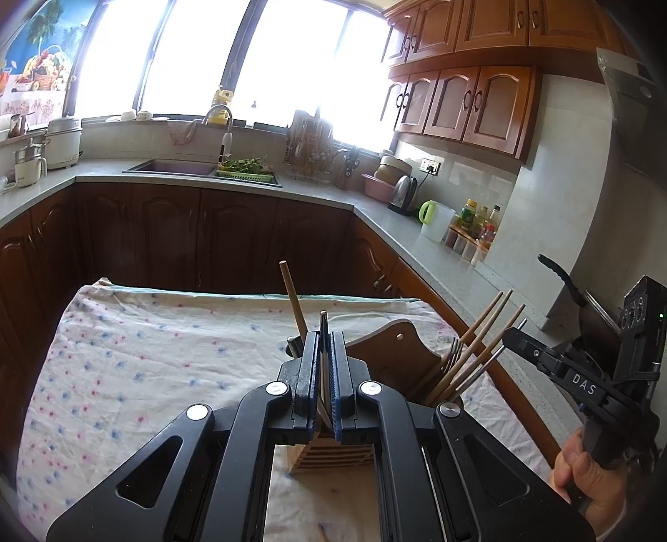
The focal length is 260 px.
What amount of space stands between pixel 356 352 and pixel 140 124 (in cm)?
181.8

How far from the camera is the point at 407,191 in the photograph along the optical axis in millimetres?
1305

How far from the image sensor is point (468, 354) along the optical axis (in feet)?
0.68

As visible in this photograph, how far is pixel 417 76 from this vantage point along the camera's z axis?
110.4 centimetres

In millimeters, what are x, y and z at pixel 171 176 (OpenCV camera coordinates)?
(-663, -430, 943)

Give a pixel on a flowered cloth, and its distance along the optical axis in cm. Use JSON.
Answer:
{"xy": [146, 359], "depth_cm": 28.4}

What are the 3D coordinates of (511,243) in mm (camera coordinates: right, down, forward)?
(673, -106, 724)

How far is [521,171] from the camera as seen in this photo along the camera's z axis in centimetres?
66.3

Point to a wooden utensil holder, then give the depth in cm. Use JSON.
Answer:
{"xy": [334, 457], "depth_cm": 19.6}

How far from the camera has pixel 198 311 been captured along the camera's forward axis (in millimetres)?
400

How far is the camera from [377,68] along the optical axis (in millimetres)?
1337

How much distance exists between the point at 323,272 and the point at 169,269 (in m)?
0.81

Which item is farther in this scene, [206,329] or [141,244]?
[141,244]

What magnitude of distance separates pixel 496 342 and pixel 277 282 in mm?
1216

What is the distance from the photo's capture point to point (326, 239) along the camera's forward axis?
1275 millimetres

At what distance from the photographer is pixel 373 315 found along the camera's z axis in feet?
1.73

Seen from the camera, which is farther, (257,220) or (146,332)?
(257,220)

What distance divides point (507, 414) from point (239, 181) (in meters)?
1.24

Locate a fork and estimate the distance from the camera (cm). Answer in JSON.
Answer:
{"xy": [452, 352], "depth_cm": 22.5}

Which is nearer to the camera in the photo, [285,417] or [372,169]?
[285,417]

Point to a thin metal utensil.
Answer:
[323, 334]
